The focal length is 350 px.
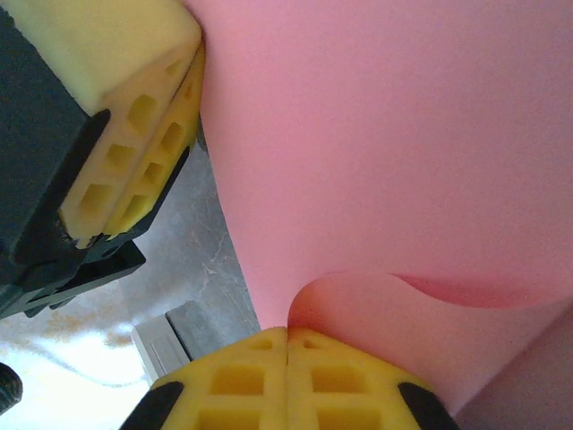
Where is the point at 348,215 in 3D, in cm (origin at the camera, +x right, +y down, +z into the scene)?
(1.2, 0.1, 7.2)

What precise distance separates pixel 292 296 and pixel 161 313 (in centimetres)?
23.1

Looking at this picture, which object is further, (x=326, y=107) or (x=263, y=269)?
(x=263, y=269)

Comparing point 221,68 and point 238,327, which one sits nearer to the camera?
point 221,68

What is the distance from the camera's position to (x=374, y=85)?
5.9cm

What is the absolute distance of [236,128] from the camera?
0.092 m

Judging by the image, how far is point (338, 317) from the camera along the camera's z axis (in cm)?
8.0

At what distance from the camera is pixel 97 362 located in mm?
605

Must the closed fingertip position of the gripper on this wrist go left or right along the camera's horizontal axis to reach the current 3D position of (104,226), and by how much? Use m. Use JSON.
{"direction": "left", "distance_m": 0.051}

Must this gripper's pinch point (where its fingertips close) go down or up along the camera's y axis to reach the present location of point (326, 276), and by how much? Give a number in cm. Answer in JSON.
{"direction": "up", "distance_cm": 2.0}

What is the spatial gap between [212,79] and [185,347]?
0.209 metres

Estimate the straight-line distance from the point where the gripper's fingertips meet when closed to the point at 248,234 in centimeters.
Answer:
3.4

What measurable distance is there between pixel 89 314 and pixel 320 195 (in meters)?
0.646

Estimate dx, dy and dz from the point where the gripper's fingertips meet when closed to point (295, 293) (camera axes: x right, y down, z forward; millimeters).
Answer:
(1, -13, 2)

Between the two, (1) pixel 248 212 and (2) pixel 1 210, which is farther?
(1) pixel 248 212

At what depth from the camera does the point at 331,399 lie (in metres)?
0.059

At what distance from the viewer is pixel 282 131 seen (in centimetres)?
7.9

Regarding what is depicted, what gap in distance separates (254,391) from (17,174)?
0.066m

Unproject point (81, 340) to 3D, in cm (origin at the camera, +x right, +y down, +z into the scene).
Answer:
(-35.3, 21.8, 58.8)

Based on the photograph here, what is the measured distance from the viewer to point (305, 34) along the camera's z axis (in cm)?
6.5

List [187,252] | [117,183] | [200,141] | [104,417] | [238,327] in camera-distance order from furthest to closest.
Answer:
[104,417], [187,252], [238,327], [200,141], [117,183]

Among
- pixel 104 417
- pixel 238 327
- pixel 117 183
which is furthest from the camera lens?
pixel 104 417

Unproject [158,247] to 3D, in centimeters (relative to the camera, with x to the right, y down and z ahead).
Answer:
(-8.4, 2.3, 22.3)

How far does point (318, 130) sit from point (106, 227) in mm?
67

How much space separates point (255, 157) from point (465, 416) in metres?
0.070

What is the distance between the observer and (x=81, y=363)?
0.591m

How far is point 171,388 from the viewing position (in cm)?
6.2
